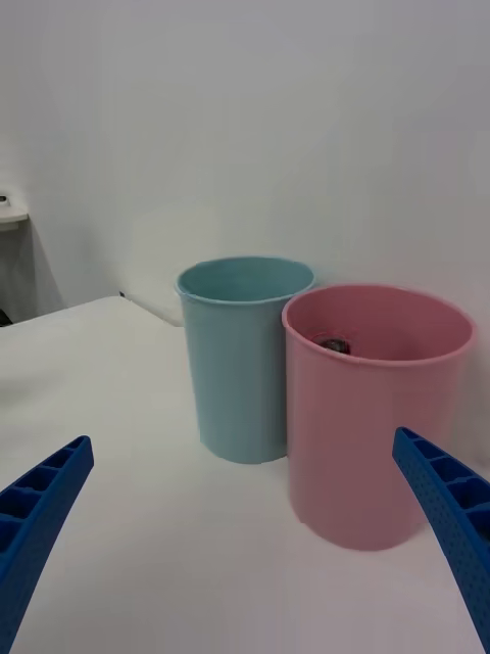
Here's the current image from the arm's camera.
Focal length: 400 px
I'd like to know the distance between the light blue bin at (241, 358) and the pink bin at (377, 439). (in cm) 16.2 centimetres.
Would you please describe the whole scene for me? Two round, open-topped containers stand next to each other on a white surface in front of a plain pale wall. A small dark object is partly visible inside the nearer container. Two gripper fingers reach in from the left and right edges of the view.
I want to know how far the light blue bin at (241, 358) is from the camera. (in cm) 42.9 centimetres.
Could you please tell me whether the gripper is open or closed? The gripper is open, with its two fingers spread wide apart.
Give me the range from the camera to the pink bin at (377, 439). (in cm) 32.6 centimetres.
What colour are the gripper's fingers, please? The gripper's fingers are dark blue.
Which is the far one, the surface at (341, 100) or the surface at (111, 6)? The surface at (111, 6).
